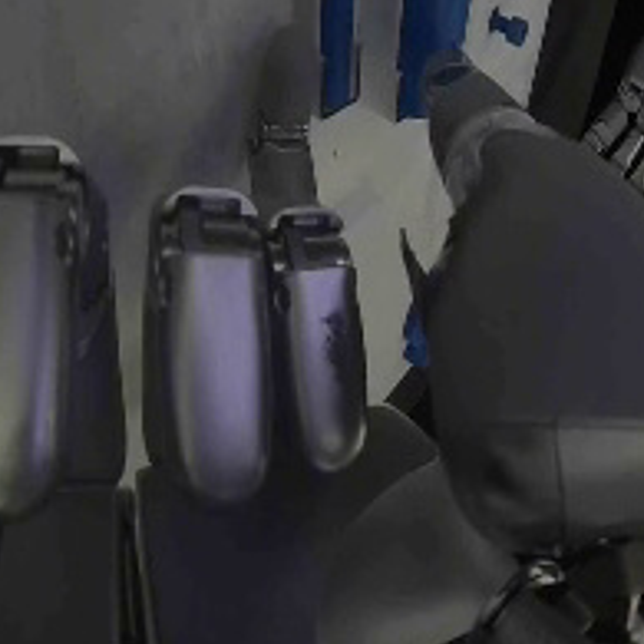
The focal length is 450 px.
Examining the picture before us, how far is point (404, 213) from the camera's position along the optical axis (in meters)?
0.245

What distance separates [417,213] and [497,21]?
0.335 feet

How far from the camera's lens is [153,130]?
0.375 ft

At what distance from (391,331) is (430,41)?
195 mm

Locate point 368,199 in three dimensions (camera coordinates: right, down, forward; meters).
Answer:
(0.022, -0.047, 0.211)

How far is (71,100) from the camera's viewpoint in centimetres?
9.3

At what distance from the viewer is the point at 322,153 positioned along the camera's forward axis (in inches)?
6.82

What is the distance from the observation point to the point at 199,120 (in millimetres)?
123

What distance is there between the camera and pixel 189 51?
0.109m

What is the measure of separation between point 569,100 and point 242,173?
0.464m

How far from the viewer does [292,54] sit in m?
0.135

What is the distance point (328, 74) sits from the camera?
0.137 meters

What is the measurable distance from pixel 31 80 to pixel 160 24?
0.035 meters

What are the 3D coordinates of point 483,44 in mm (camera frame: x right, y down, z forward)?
(92, -123, 218)

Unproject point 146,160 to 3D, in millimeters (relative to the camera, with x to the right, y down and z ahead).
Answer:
(-50, -34, 118)

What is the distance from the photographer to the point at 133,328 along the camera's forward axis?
5.69 inches
